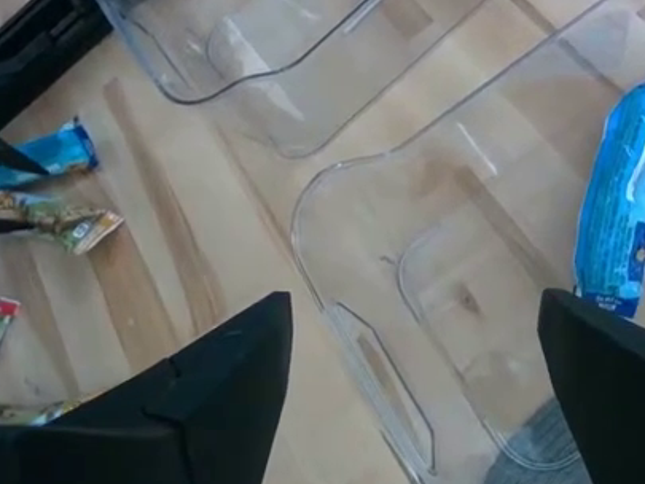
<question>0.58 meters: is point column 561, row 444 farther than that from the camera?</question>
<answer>no</answer>
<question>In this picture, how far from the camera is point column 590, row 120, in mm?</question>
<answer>282 millimeters</answer>
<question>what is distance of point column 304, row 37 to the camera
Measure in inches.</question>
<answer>14.9 inches</answer>
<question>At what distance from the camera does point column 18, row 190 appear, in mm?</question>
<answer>462 millimeters</answer>
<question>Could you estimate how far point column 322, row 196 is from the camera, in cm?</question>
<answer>34.3 centimeters</answer>
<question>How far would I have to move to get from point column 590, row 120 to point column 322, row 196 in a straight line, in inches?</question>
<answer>6.7 inches</answer>
